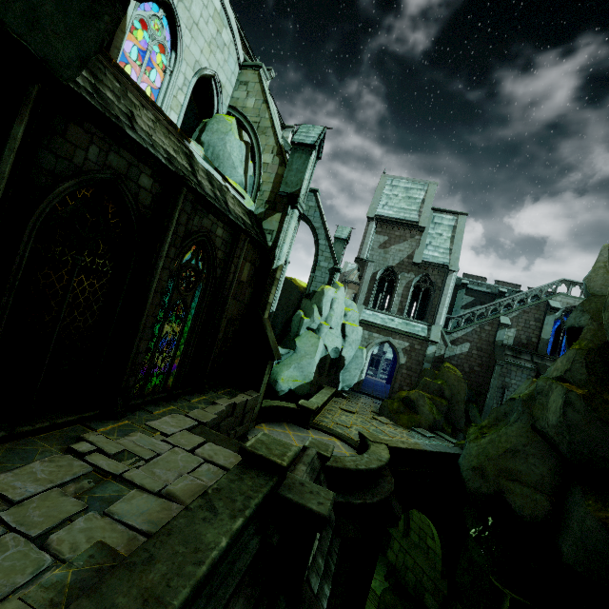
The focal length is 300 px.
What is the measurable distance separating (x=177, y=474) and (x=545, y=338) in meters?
29.4

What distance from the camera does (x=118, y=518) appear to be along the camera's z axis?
4.18 metres

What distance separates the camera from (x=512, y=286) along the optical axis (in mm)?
31719

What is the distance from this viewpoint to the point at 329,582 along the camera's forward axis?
686 centimetres

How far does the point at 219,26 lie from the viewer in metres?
12.4

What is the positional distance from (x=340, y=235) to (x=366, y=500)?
1904 cm

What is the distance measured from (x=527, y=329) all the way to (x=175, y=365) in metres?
28.0

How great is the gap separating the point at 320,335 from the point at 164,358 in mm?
13231

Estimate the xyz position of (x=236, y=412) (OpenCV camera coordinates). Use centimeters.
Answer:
(-231, 367, 1036)

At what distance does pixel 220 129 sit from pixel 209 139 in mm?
639

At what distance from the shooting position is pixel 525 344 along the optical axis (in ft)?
83.8

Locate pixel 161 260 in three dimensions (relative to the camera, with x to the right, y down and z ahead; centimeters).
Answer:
(-334, -103, 710)

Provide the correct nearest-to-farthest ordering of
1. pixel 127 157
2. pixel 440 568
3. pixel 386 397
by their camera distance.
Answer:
pixel 127 157 → pixel 440 568 → pixel 386 397

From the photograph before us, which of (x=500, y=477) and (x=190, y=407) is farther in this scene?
(x=500, y=477)

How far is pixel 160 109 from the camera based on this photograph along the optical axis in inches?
303

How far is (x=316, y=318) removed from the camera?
22.0m

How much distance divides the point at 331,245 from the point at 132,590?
23.0 metres

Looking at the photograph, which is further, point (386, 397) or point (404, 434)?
point (386, 397)

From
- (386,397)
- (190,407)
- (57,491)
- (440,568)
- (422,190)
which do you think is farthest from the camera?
(422,190)

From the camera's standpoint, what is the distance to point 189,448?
6.53 meters

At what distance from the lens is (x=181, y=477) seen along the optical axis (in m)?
5.39

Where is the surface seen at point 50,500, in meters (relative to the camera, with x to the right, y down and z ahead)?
(-3.47, 2.68, 4.17)

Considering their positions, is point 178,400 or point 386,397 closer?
point 178,400
